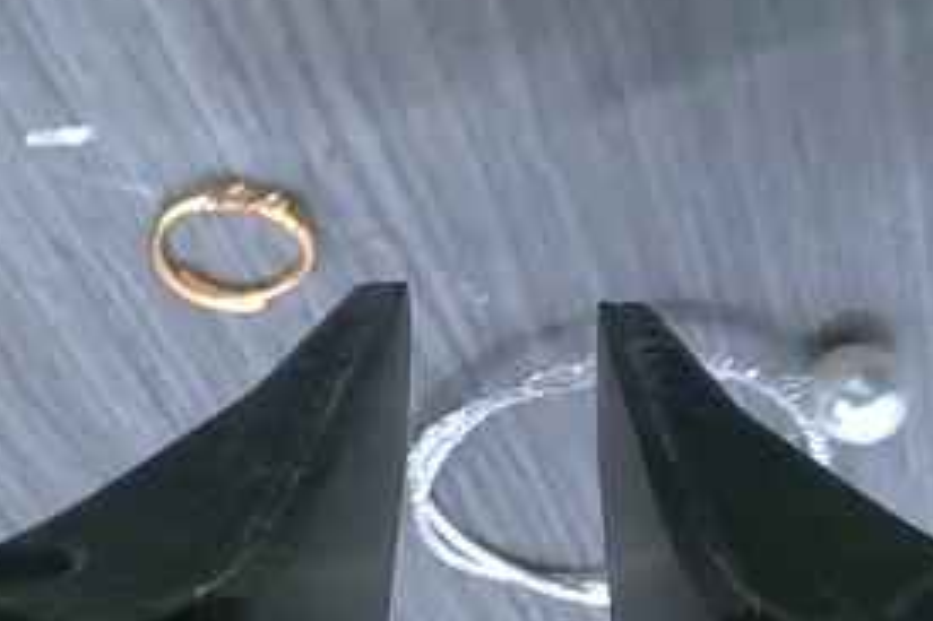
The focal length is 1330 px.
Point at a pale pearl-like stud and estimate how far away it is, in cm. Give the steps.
Location: (860, 398)
Endpoints: (858, 344), (858, 442)
Apparent size = 442 - 344 = 98 px
Actual size ≈ 1.5 cm
Depth = focal length · actual size / apparent size = 1330 · 1.5 / 98 = 20.4 cm
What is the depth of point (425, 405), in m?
0.207
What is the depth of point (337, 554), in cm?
9.3
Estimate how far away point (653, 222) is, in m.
0.188
